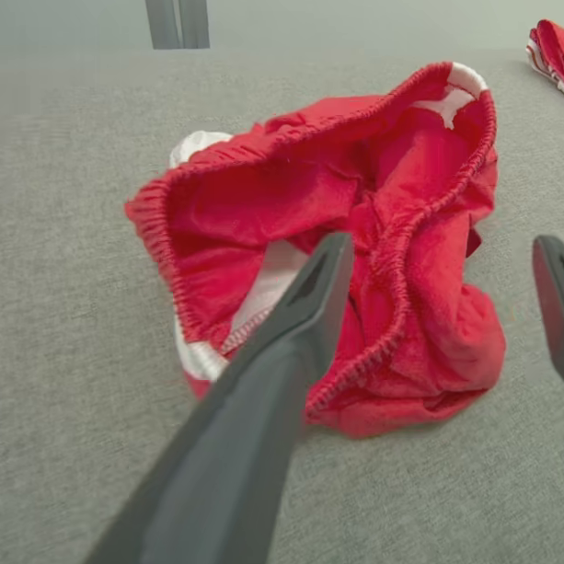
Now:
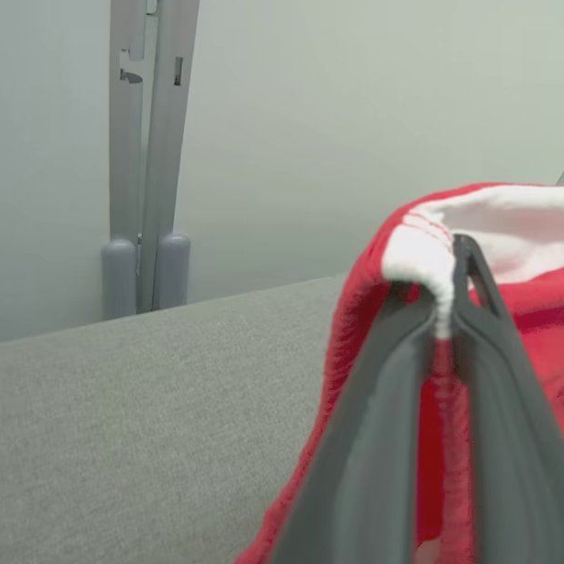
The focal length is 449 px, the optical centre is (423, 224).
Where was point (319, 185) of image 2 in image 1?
[347, 7]
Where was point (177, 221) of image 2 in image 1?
[210, 38]
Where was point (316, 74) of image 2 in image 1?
out of view
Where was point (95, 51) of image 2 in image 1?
out of view
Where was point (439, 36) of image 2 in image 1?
out of view
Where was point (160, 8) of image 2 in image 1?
out of view
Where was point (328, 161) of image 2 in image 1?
out of view
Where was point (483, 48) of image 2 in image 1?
out of view
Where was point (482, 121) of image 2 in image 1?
out of view
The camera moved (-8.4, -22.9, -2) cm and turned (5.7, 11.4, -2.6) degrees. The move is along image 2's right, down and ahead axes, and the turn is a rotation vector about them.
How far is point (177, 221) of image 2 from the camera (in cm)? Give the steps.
Same point in image 1: (210, 38)
Lens distortion: small
Without the rotation = (210, 38) rotated by (-5.7, -11.4, 2.6) degrees = (108, 57)
Disparity in y = 57 - 221 = -164 px
Pixels from centre = 57 - 224 = -167 px
Depth = (focal length × move down - pixels from centre × move ahead) / disparity = (449 × (-22.9) - (-167) × (-2)) / (-164) = (-10282.1 - 334) / (-164) = -10616.1 / (-164) = 64.7 cm
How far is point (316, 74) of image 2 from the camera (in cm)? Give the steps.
Same point in image 1: out of view, so can't triangulate
Estimated depth ≈ 61.4 cm
